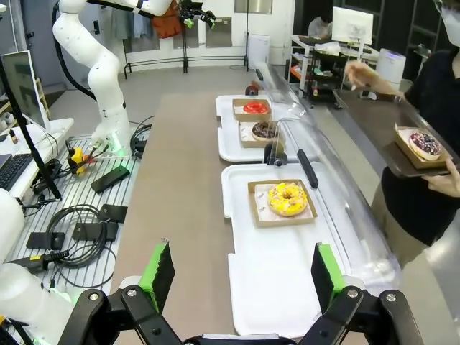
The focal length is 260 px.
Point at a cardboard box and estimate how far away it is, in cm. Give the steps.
Location: (309, 215)
Opposite edges: (250, 205), (311, 200)
Span in pixels = √((311 - 250)² + (205 - 200)²) = 61 px
True span ≈ 14.7 cm
Distance from the camera = focal length · true span / span in pixels = 260 · 14.7 / 61 = 62.7 cm
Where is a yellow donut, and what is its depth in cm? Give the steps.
Location: (288, 201)
Opposite edges: (268, 199), (306, 199)
Span in pixels = 306 - 268 = 38 px
True span ≈ 9.1 cm
Distance from the camera = focal length · true span / span in pixels = 260 · 9.1 / 38 = 62.3 cm
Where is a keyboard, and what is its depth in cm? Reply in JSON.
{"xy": [13, 165], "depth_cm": 83.1}
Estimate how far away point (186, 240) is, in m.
0.551
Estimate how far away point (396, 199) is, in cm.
70.3
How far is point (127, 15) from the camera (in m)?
2.922
